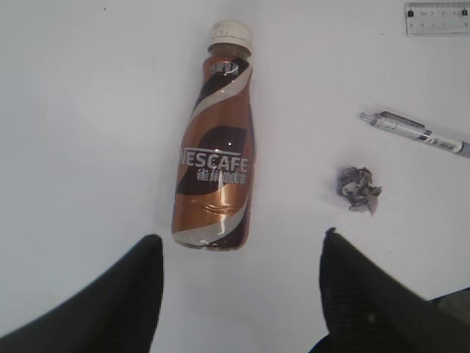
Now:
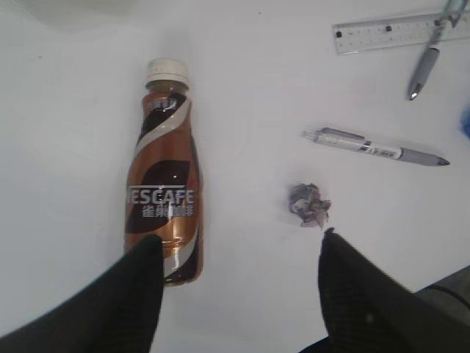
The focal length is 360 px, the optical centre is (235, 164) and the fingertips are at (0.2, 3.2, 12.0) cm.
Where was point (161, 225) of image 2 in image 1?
[214, 190]
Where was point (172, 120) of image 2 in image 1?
[232, 86]
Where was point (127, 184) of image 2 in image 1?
[182, 146]
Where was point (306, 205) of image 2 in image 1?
[356, 189]
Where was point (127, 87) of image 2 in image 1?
[187, 49]
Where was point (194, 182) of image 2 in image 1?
[249, 152]
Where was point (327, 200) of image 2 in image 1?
[378, 187]
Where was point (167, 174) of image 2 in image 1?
[222, 141]
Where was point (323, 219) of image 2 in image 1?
[374, 205]
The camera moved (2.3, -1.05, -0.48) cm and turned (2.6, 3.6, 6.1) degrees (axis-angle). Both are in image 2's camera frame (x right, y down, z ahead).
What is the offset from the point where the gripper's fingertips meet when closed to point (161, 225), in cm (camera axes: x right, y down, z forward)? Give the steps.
In image 1: (214, 190)
Lens distortion: small
Corrected for the turn = (214, 190) rotated by (-2.6, -3.6, -6.1) degrees = (195, 210)
Shift in x = 195 - 161 = 34 px
Pixels from centre = 195 - 235 = -40 px
Depth = (focal length * move right - pixels from centre * move ahead) / shift = (360 * 2.3 - (-40) * (-0.48)) / 34 = (828 - 19.2) / 34 = 808.8 / 34 = 23.8 cm
Right of the camera = (x - centre x) * depth / focal length = (161 - 235) * 23.8 / 360 = -4.9 cm
Down from the camera = (y - centre y) * depth / focal length = (225 - 164) * 23.8 / 360 = 4.0 cm
From the fingertips = (right, down, depth) - fingertips = (-4.9, 4.0, 23.8) - (0.2, 3.2, 12.0) = (-5.1, 0.8, 11.8) cm
Would the fingertips close on that exact spot? no
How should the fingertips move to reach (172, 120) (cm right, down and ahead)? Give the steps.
In image 1: (232, 86)
Lens distortion: small
Corrected for the turn = (232, 86) rotated by (-2.6, -3.6, -6.1) degrees = (202, 105)
Shift in x = 202 - 172 = 30 px
Pixels from centre = 202 - 235 = -33 px
Depth = (focal length * move right - pixels from centre * move ahead) / shift = (360 * 2.3 - (-33) * (-0.48)) / 30 = (828 - 15.84) / 30 = 812.16 / 30 = 27.1 cm
Right of the camera = (x - centre x) * depth / focal length = (172 - 235) * 27.1 / 360 = -4.7 cm
Down from the camera = (y - centre y) * depth / focal length = (120 - 164) * 27.1 / 360 = -3.3 cm
From the fingertips = (right, down, depth) - fingertips = (-4.7, -3.3, 27.1) - (0.2, 3.2, 12.0) = (-4.9, -6.5, 15.1) cm
Would the fingertips close on that exact spot? no
